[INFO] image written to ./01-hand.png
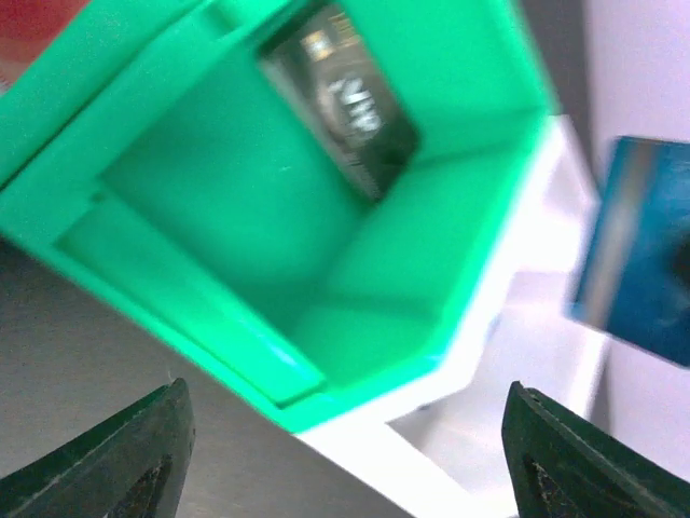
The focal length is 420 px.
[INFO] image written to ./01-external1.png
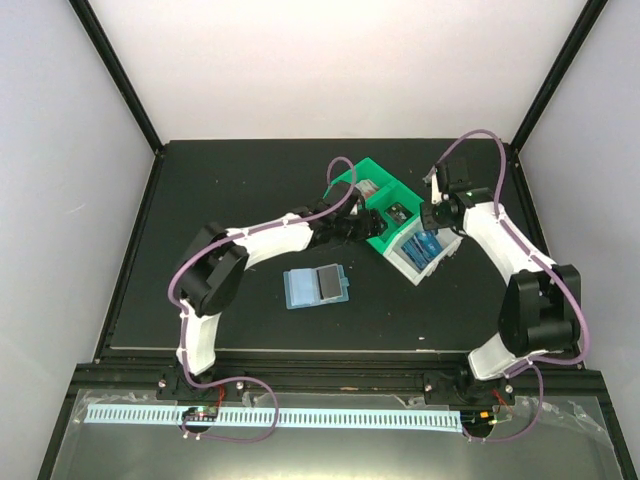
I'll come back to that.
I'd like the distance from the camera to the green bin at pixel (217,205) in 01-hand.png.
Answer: 16.8 centimetres
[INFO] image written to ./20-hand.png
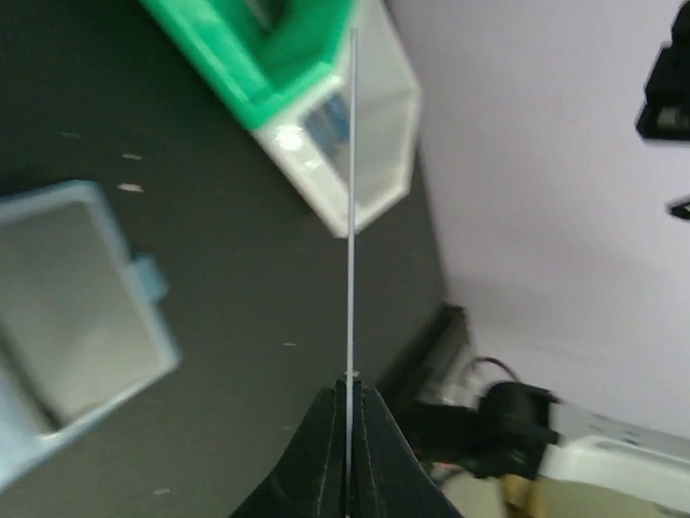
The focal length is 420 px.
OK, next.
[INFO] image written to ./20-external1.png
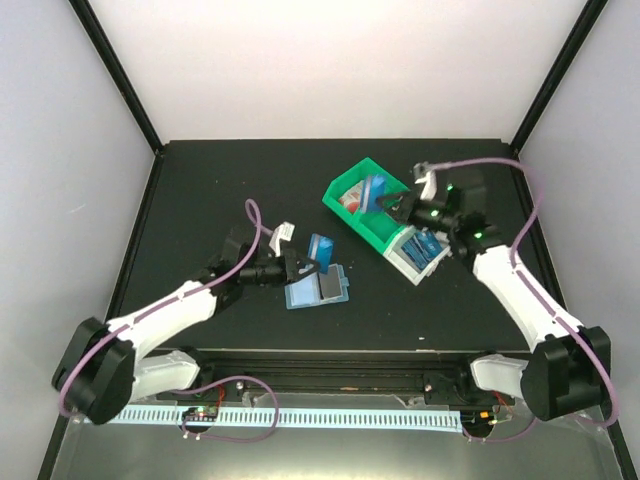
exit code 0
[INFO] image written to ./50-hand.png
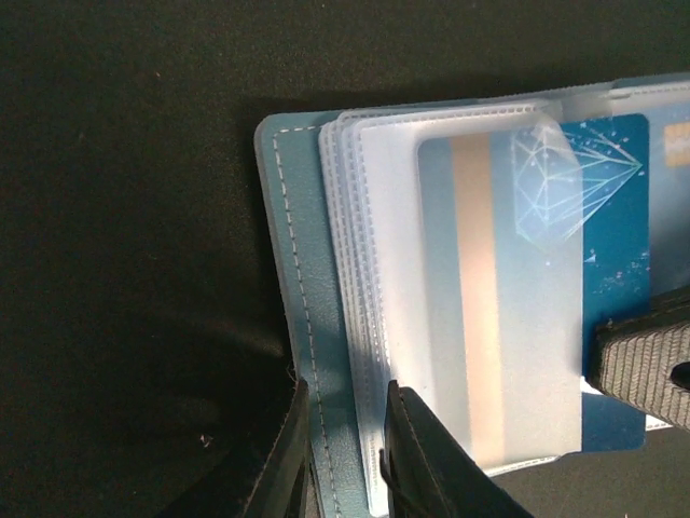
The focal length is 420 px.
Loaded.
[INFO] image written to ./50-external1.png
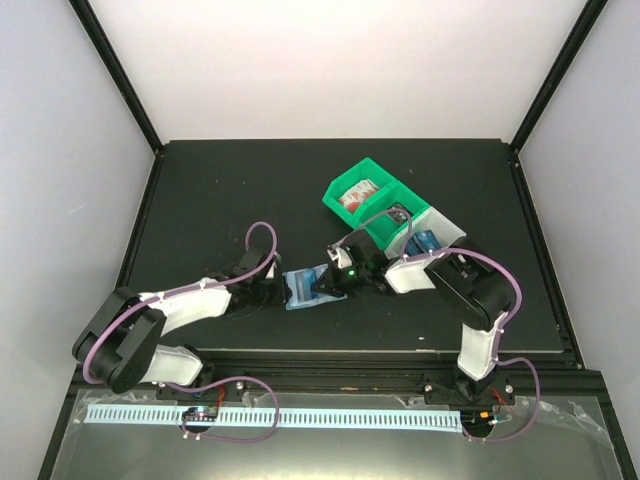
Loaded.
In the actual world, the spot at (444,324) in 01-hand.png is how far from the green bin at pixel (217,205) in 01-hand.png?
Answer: 9.8 centimetres
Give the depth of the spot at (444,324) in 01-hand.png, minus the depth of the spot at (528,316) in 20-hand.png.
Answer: -56.5 centimetres
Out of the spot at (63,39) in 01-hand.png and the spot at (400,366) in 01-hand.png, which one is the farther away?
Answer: the spot at (400,366) in 01-hand.png
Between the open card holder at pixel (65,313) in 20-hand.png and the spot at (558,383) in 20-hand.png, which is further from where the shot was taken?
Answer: the spot at (558,383) in 20-hand.png
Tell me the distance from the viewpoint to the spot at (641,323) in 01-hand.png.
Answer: 16.4 centimetres
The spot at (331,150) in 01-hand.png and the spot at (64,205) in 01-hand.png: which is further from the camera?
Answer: the spot at (331,150) in 01-hand.png
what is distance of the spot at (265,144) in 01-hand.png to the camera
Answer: 18.3 centimetres
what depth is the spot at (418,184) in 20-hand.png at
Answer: 62.7 centimetres
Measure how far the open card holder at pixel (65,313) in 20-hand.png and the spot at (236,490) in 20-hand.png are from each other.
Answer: 15.9 centimetres
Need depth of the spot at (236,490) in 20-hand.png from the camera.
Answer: 26.5 centimetres
